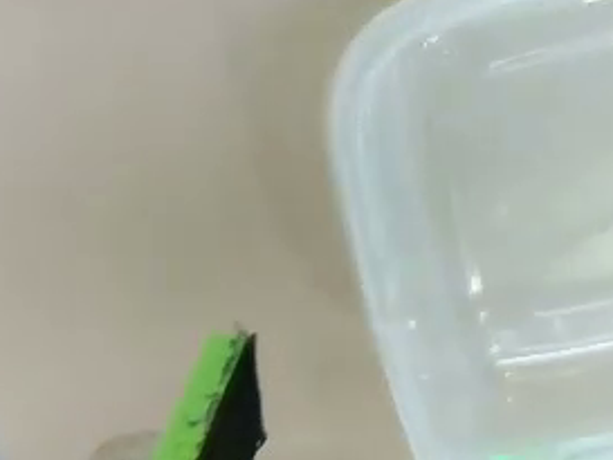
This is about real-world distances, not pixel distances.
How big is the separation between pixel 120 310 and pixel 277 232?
8.1 centimetres

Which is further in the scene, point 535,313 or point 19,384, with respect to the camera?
point 19,384

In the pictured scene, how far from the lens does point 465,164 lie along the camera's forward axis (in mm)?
310

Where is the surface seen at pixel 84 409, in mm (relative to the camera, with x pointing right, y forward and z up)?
(-108, 376, -86)

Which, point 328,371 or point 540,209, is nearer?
point 540,209

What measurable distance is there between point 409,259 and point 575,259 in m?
0.07

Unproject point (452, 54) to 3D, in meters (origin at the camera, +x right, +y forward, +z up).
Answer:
(0.053, 0.293, 0.065)

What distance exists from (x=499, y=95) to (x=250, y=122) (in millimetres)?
96

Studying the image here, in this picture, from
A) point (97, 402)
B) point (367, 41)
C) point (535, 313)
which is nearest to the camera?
point (367, 41)

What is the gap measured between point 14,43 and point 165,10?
6.5cm

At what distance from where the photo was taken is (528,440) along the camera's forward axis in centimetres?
36.7

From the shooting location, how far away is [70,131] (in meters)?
0.32

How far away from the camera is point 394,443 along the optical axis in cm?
37.0

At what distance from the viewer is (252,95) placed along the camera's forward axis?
0.31 metres

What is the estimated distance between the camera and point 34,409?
1.244 feet

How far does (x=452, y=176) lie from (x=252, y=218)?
0.08 metres

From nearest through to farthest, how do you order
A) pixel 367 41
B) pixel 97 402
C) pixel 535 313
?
1. pixel 367 41
2. pixel 535 313
3. pixel 97 402

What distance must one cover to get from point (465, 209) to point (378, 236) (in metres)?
0.04

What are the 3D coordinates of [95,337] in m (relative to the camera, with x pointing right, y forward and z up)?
(-0.096, 0.358, -0.049)

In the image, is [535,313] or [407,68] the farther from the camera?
[535,313]

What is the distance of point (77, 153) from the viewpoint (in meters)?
0.32

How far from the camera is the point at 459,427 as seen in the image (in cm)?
36.3

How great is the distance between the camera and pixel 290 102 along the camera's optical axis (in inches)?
12.04
